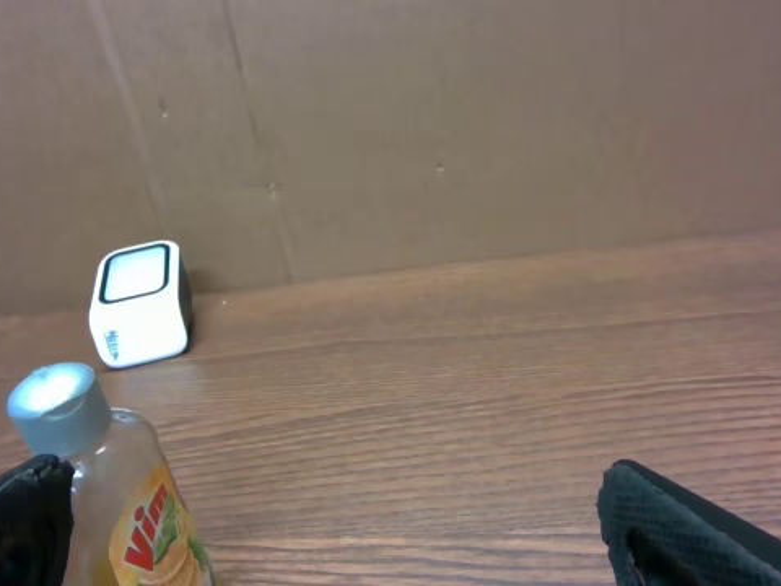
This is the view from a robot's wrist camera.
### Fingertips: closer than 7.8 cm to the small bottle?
no

